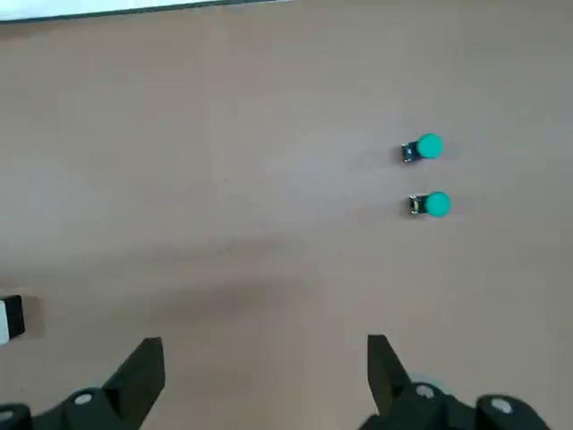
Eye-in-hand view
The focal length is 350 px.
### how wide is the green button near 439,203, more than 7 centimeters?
No.

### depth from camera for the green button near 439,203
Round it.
Approximately 52 centimeters.

